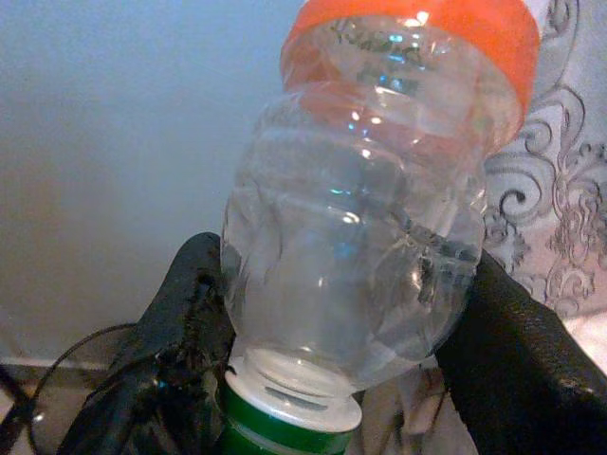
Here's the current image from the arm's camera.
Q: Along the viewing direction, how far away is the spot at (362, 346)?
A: around 71 millimetres
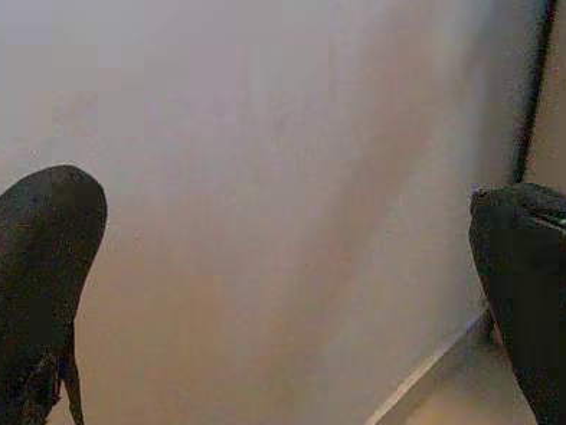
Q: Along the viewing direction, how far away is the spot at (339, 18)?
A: around 323 millimetres
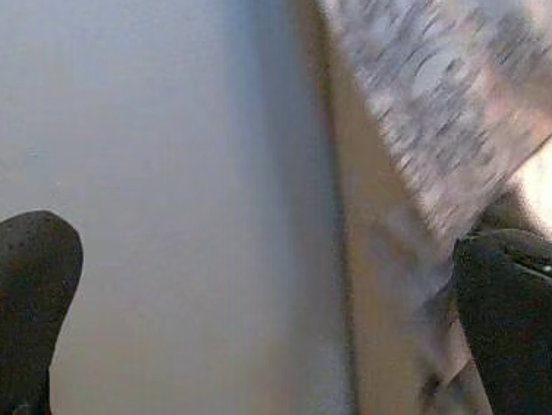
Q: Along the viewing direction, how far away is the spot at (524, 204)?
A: around 540 millimetres
